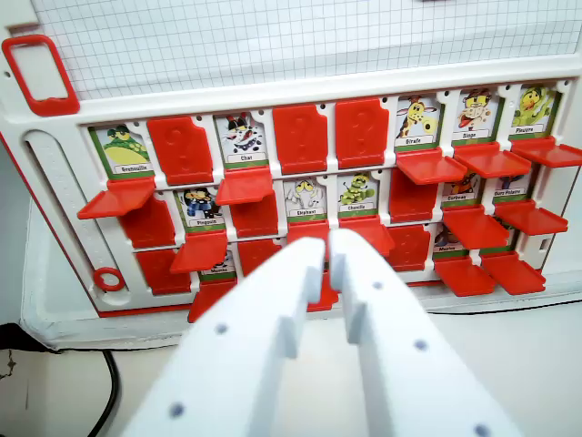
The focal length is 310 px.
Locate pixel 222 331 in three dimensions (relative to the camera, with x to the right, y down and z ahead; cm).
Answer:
(-1.4, 2.4, 6.1)

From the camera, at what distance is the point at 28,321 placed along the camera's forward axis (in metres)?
0.227

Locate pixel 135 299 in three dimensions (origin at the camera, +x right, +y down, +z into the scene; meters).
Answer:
(-0.106, 0.063, 0.215)

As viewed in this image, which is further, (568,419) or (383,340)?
(568,419)

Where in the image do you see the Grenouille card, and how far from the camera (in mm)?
(121, 148), 169 mm

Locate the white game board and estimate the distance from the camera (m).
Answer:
(300,89), 0.155 m

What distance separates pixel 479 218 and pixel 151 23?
200mm

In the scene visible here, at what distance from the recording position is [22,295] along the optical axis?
0.235 m

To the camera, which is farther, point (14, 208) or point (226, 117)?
point (14, 208)

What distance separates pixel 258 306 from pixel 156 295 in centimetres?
17.5

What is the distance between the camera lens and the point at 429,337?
61 mm

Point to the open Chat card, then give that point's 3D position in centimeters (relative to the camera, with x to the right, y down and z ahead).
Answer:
(240, 139), at (-2.9, -3.7, 17.4)

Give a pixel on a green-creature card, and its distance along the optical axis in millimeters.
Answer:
[535,108], 173 millimeters

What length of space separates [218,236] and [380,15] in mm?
144

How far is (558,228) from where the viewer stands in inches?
6.59

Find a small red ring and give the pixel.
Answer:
[109, 279]

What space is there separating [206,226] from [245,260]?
0.034 metres

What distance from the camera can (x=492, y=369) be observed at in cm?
21.5

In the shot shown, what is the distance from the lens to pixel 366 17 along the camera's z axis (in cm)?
14.2

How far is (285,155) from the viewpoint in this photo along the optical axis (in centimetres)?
17.1

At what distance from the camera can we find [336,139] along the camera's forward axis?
170 millimetres

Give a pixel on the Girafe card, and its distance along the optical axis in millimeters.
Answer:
[417,121], 174 millimeters

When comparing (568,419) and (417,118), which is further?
(568,419)
